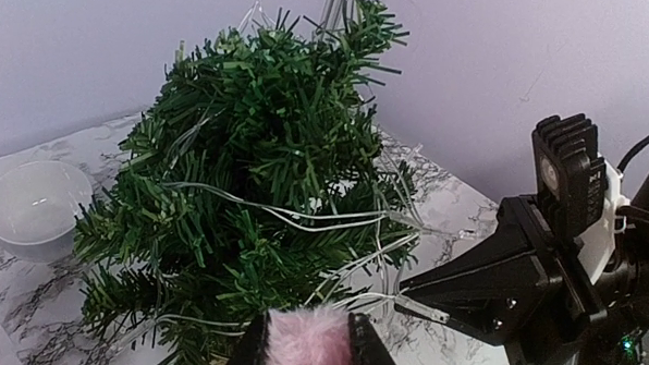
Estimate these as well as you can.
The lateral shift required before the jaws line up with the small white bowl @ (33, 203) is 30.0 cm left.
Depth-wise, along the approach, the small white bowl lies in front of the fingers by 19.8 cm.
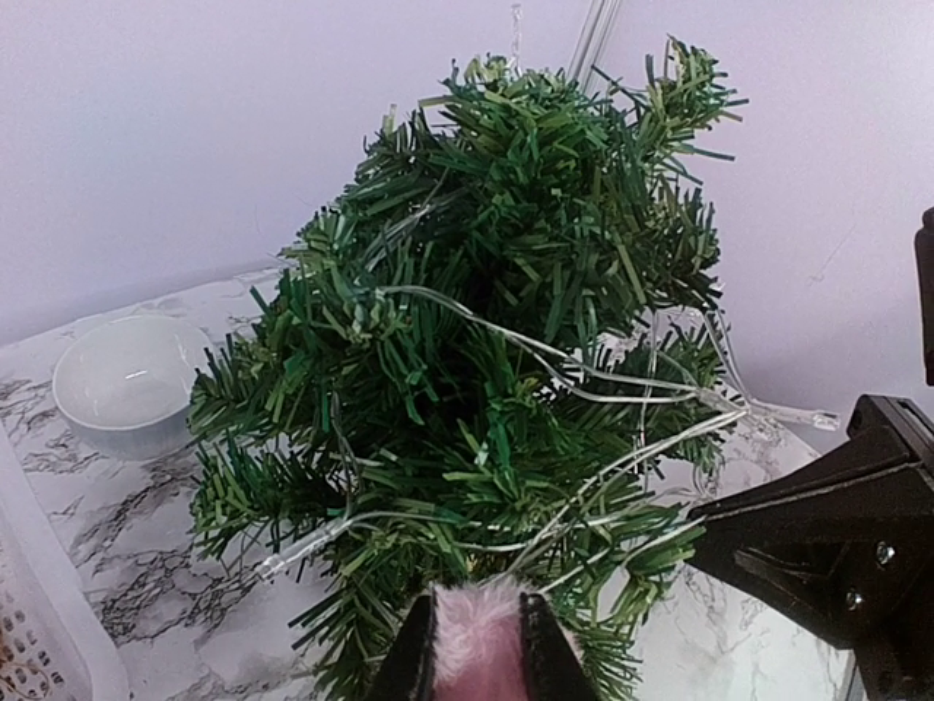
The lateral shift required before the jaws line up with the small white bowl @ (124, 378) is 26.3 cm left.
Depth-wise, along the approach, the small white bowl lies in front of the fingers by 20.6 cm.
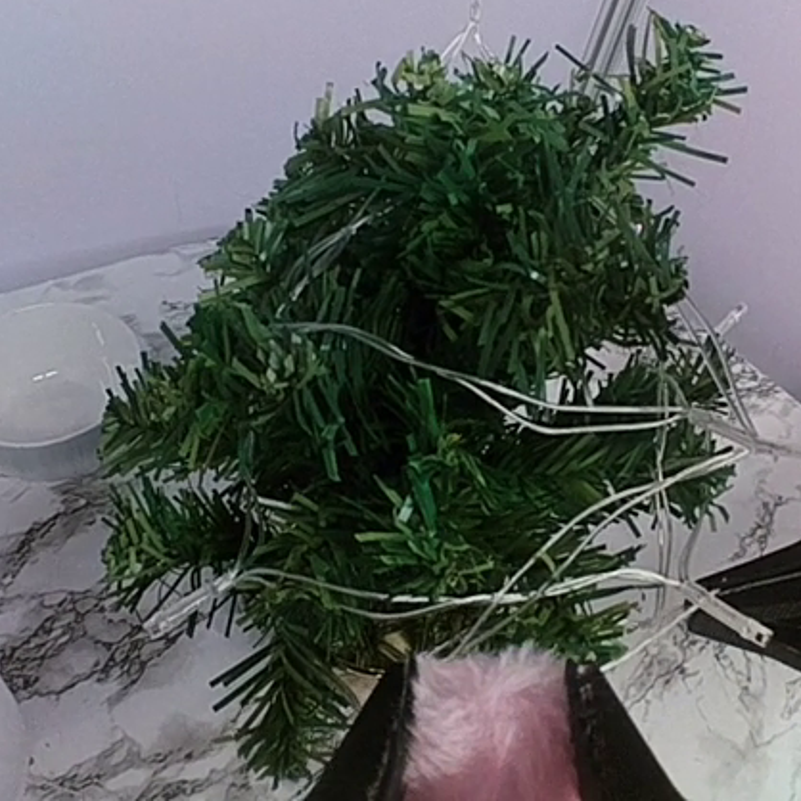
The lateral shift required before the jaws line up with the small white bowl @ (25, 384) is 28.2 cm left.
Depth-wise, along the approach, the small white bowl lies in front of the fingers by 22.4 cm.
